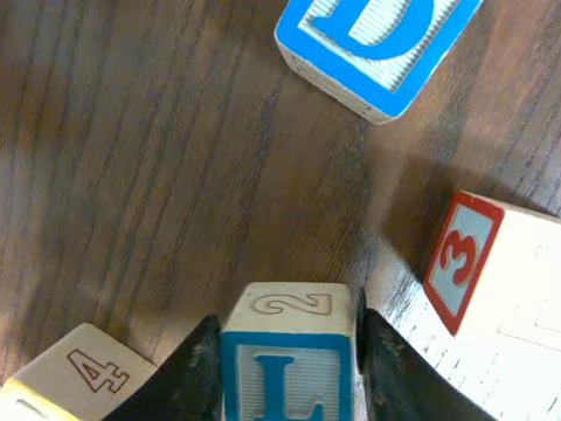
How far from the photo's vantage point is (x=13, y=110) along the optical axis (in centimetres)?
11.7

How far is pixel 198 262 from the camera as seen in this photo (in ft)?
0.385

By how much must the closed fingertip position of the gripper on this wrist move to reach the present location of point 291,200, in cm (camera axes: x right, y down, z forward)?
(0.2, -3.7, 1.5)

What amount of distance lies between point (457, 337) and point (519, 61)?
0.234 ft

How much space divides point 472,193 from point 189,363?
0.083 meters

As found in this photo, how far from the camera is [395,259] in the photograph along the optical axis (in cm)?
10.9

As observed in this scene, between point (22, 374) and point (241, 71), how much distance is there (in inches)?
3.88

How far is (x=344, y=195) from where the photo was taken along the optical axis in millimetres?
108

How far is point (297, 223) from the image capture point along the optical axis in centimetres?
11.1

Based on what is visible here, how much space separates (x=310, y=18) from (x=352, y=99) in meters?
0.019

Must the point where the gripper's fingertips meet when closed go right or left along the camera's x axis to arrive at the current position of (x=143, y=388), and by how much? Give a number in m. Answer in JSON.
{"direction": "left", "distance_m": 0.024}

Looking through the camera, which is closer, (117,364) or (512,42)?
(512,42)

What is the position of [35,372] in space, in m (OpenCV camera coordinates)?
(-0.065, 0.043, 0.100)

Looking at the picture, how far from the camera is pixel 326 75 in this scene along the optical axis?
7.3cm

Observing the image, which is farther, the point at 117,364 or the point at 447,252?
the point at 117,364

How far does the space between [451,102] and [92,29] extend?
0.103 m

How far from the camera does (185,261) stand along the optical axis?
0.118 m

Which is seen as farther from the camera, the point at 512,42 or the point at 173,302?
the point at 173,302

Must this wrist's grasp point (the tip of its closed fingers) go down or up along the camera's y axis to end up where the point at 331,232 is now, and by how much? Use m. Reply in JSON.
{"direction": "up", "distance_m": 0.028}

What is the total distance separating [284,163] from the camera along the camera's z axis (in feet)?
0.356

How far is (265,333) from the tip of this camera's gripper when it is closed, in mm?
15

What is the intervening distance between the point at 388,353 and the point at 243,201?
5.9 centimetres

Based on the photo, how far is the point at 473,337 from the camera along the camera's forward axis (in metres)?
0.078

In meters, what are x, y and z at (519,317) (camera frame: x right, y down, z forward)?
(0.049, 0.022, 0.076)

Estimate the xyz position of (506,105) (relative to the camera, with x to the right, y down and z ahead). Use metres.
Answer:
(0.059, -0.027, 0.098)
